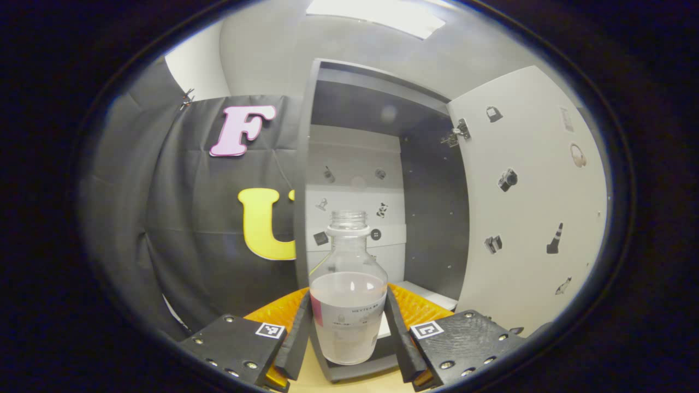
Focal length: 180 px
The distance between the camera and the point at (384, 149) comes out to 62.7 centimetres.
In camera coordinates, the bottle @ (348, 305) has a depth of 9.5 centimetres.
Of the point at (482, 246) and the point at (315, 182), the one sitting further away is the point at (315, 182).
In camera coordinates, the point at (415, 96) has a depth of 34.8 centimetres.
The estimated depth of the point at (361, 198) from the camera is 56.4 centimetres.
